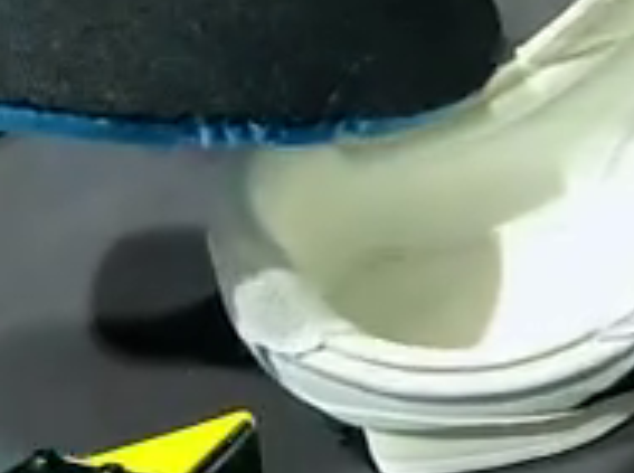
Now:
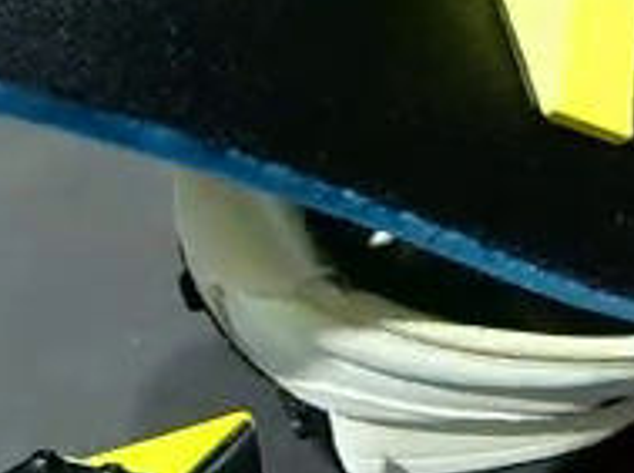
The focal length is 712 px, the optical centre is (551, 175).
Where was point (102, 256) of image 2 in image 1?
[146, 302]
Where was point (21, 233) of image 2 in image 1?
[68, 283]
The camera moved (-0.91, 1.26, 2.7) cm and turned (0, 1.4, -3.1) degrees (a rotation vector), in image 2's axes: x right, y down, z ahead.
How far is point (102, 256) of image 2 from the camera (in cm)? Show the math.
In image 1: (146, 302)
Lens distortion: too large to triangulate
Depth ≈ 22.0 cm
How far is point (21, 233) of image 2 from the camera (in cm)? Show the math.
In image 1: (68, 283)
Lens distortion: too large to triangulate
Depth ≈ 22.6 cm
